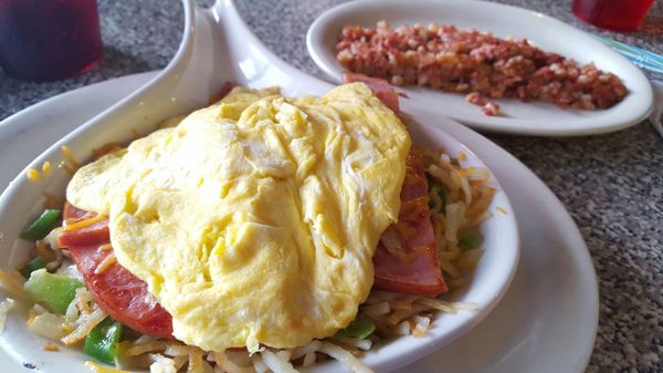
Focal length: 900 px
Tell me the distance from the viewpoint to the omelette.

about 35.1 cm

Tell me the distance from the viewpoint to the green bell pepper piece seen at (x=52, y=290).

about 35.8 cm

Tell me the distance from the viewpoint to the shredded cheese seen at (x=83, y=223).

about 37.2 cm

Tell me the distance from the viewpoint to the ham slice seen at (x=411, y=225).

about 38.2 cm

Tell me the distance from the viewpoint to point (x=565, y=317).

about 38.4 cm

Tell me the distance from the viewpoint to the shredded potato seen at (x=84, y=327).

about 34.7 cm

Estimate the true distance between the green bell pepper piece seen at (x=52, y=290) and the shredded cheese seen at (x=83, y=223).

about 3.1 cm

